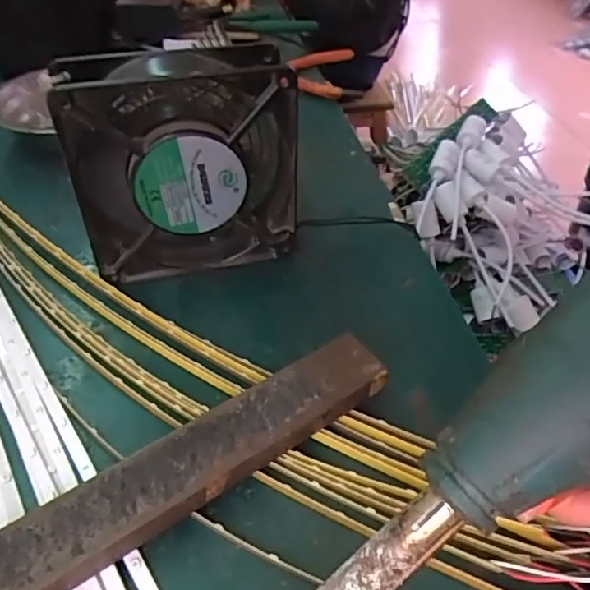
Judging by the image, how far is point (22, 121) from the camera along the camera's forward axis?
43.9cm

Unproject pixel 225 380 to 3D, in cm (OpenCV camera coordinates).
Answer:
(-3.4, 4.2, 26.8)

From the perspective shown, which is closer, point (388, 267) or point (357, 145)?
point (388, 267)

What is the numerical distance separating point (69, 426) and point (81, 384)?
30mm

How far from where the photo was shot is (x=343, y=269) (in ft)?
1.14

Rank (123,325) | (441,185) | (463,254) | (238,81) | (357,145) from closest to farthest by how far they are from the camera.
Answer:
(238,81) → (123,325) → (357,145) → (441,185) → (463,254)

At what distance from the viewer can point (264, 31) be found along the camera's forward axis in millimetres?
625

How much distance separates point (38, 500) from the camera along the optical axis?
0.22 m

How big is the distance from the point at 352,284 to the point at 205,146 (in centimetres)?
12.1

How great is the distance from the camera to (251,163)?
423 mm

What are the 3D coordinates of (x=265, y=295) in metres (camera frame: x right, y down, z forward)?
(-0.018, 0.000, 0.325)

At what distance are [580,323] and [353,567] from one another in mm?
91

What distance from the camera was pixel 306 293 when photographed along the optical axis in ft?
1.08

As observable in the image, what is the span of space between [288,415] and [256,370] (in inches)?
1.72

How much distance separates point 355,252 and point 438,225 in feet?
1.16

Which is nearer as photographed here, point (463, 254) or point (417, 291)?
point (417, 291)

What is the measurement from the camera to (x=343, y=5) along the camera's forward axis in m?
1.06

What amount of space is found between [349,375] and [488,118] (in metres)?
0.64

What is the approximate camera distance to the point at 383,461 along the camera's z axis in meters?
0.24

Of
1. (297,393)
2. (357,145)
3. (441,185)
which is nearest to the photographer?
(297,393)

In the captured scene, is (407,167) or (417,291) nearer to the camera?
(417,291)

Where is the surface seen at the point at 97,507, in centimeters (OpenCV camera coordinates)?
(-7.4, 7.9, 20.5)

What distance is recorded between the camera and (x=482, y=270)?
727 mm
